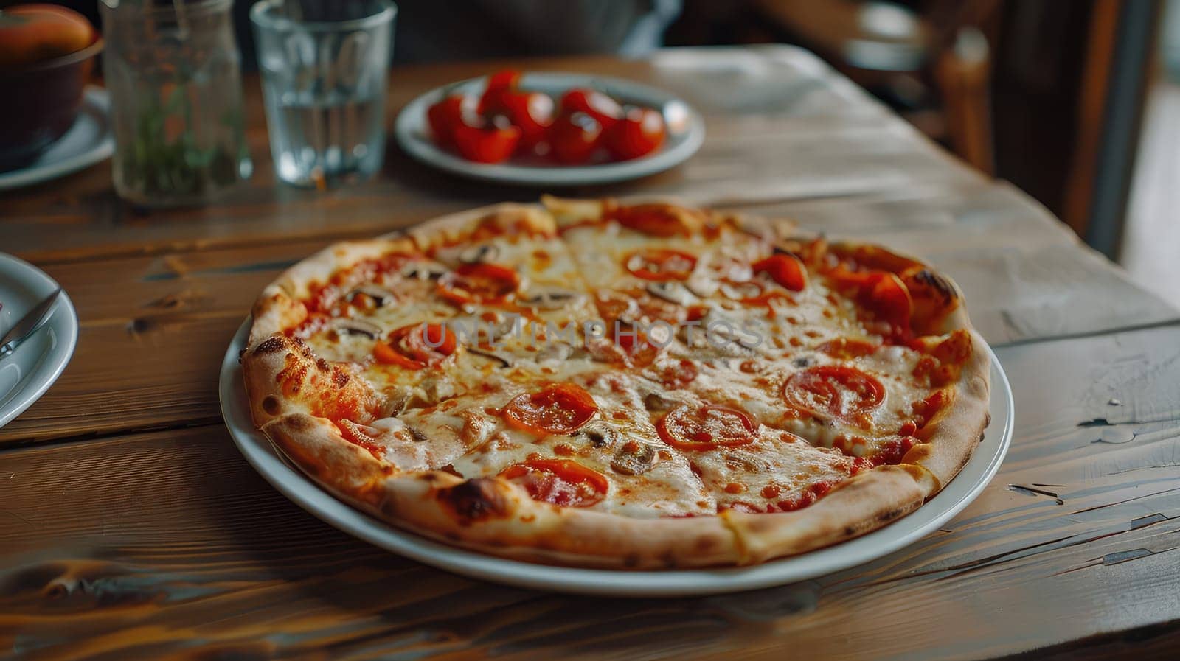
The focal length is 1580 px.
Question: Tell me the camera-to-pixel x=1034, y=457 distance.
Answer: About 622 mm

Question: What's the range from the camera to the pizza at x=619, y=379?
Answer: About 648 mm

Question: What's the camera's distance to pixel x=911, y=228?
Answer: About 858 mm

